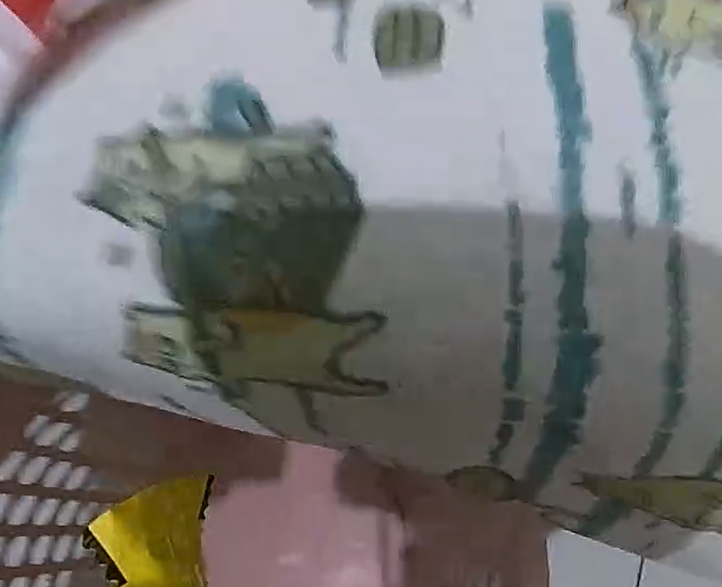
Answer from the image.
Camera-to-yellow wrapper @ (165, 567) range?
91 mm
Pick the nearer of the surface at (234, 459) and the surface at (126, 328).
the surface at (126, 328)
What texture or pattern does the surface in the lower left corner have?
Rows of oval holes
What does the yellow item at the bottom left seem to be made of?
It seems to be made of shiny plastic or foil.
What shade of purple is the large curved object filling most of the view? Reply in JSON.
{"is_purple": false, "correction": "The large curved object is mostly white, with a greyish shaded area and teal, green and yellowish markings."}
How far from the yellow wrapper @ (165, 567) is the surface at (502, 161)?
85 mm
